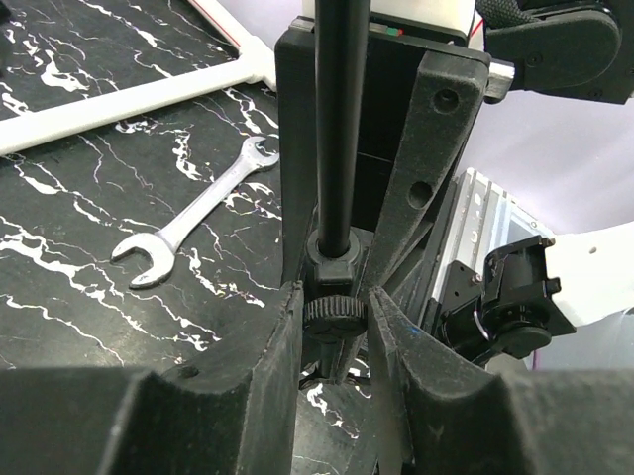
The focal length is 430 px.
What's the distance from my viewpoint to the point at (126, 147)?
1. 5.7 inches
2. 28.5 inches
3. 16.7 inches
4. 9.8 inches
3
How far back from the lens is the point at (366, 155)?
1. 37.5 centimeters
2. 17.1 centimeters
2
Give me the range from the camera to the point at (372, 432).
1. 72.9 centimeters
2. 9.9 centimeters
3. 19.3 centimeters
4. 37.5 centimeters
4
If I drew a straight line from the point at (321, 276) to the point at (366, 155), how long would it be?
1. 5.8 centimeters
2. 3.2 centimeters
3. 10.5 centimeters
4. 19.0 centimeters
1
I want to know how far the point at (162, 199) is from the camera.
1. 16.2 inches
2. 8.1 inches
1
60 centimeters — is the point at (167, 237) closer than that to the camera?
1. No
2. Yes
2
